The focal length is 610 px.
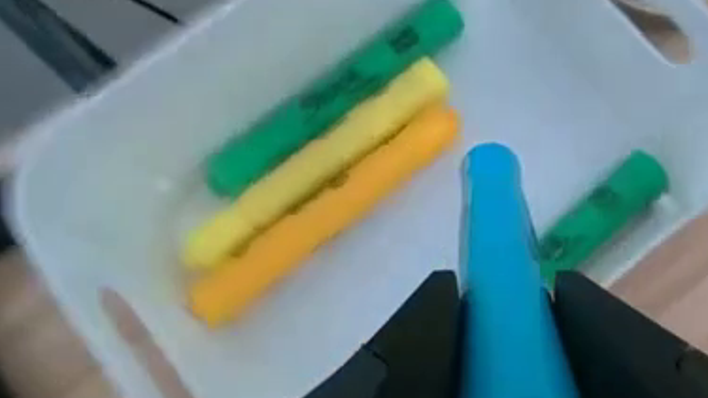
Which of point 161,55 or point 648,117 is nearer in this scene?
point 161,55

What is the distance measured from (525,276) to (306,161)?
14.9cm

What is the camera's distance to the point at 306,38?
22.1cm

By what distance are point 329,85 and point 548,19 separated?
9.4cm

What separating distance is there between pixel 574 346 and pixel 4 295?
24.8 cm

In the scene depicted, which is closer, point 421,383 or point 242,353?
point 421,383

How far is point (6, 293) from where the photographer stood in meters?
0.27

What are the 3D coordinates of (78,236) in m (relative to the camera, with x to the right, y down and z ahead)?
(-0.084, 0.012, 0.206)

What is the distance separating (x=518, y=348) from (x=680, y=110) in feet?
0.56

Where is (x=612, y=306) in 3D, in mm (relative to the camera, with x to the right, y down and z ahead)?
(38, 16, 85)

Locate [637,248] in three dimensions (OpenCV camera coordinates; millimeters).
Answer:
(113, 20, 231)

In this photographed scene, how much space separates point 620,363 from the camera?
0.221 ft

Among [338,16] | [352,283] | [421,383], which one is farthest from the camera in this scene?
[352,283]

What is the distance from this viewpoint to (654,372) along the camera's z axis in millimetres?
64

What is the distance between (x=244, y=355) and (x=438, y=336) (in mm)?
177

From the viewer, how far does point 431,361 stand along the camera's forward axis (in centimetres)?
7.1

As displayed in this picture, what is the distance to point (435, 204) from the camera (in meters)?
0.24

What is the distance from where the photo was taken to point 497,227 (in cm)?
12.0

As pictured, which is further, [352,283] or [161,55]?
[352,283]

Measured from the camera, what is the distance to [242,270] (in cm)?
23.1

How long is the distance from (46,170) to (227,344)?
0.294 ft

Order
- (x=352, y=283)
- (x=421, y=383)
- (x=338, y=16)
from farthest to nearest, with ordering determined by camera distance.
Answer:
(x=352, y=283) > (x=338, y=16) > (x=421, y=383)

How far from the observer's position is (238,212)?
0.777 feet
